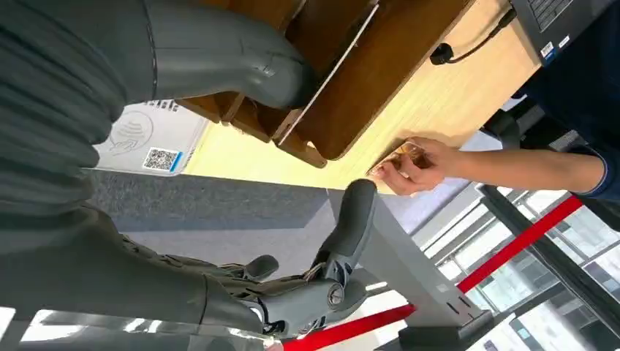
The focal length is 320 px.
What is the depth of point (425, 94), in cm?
41.3
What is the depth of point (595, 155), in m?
0.54
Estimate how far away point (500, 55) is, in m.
0.43
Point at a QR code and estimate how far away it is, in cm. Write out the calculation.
Position in the image: (162, 159)
Edge pixels: (146, 157), (177, 162)
Size in the image = sqrt((177 - 146)^2 + (162 - 157)^2) = 31 px
Physical size: about 2.4 cm
Distance from the camera = focal length * physical size / size in the image = 320 * 2.4 / 31 = 24.8 cm
